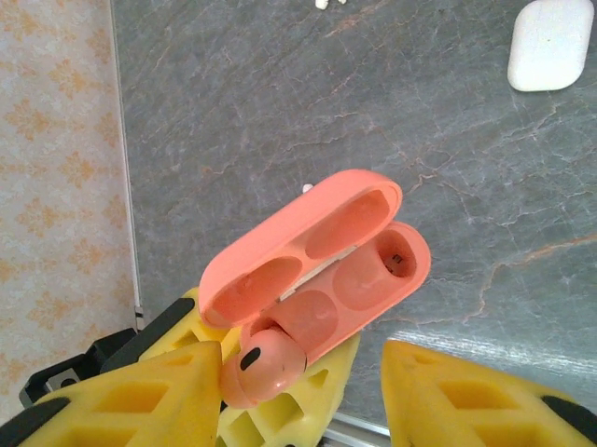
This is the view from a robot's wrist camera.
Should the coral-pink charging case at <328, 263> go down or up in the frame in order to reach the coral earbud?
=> down
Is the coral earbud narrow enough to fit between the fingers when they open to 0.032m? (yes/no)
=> yes
